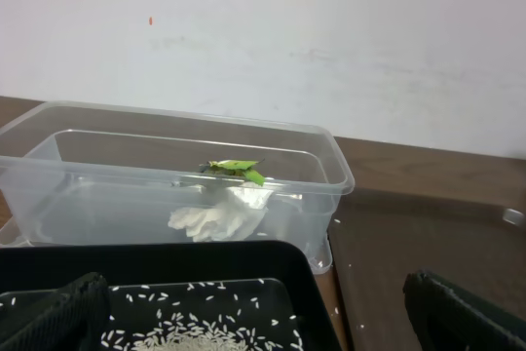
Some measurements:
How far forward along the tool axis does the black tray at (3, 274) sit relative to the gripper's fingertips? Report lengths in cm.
12.0 cm

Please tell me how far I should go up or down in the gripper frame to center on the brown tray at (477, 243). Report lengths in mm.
down: 172 mm

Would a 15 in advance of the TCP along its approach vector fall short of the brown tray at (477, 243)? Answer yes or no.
no

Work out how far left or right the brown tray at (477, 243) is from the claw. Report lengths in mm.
right: 274 mm

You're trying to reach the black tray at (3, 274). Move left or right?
left

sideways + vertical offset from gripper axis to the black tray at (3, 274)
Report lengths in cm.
left: 20.2 cm / down: 10.9 cm

